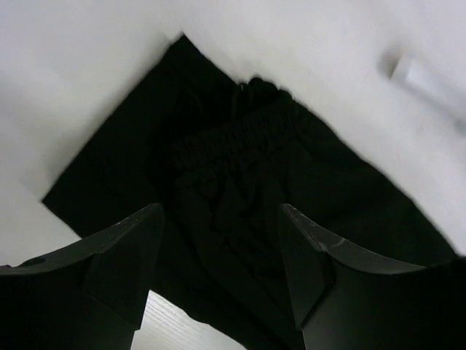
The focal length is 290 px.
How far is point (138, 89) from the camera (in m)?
0.262
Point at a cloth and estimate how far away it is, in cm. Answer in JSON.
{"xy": [204, 145], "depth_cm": 26.3}
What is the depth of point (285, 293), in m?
0.296
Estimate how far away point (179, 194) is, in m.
0.262
